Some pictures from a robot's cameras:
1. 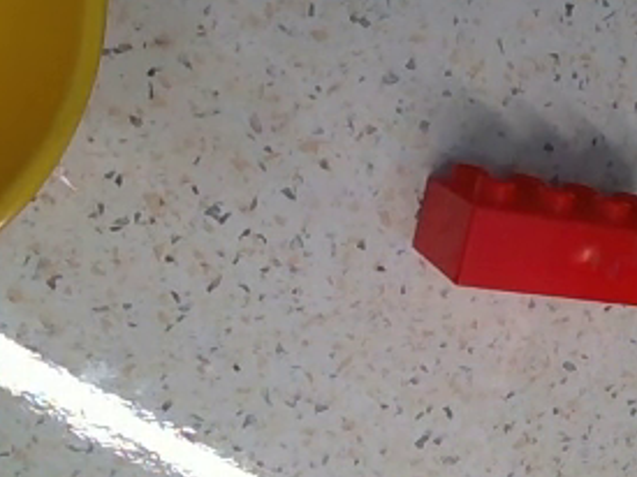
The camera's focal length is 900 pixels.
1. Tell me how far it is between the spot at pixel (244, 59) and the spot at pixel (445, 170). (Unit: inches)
Roughly 2.2 in in a straight line.
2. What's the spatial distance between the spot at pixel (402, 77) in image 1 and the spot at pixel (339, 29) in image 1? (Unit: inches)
About 0.8 in apart.
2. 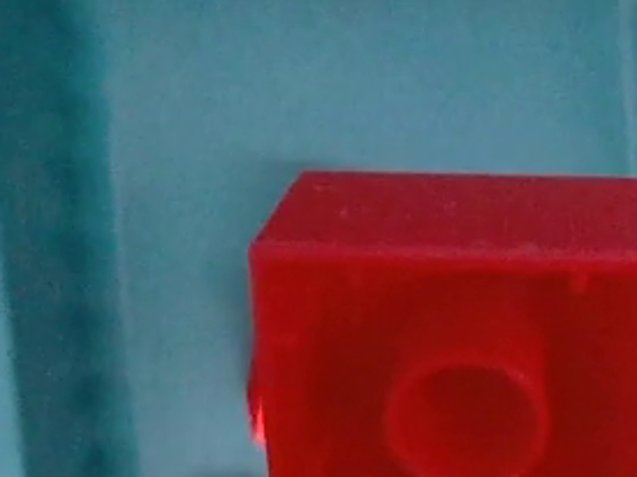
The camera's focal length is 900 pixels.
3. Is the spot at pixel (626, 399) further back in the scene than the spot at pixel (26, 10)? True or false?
false
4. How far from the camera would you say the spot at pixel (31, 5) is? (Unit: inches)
Estimated at 7.0 in.
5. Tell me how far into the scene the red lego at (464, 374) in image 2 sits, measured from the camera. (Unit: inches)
The depth is 2.7 in.
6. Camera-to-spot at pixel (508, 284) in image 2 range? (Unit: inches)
Approximately 2.5 in.
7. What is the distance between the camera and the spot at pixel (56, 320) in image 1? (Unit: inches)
Somewhere near 8.6 in.
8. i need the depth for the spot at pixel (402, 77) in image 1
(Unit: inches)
Maybe 8.7 in.
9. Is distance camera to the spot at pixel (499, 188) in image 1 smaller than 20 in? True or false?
true
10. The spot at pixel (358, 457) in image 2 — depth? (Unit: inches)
About 2.8 in from the camera.
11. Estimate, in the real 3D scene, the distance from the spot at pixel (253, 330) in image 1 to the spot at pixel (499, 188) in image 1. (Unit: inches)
Straight line: 2.8 in.
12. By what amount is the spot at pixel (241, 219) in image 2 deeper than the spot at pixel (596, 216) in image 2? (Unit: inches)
The spot at pixel (241, 219) in image 2 sits 5.6 in further back.
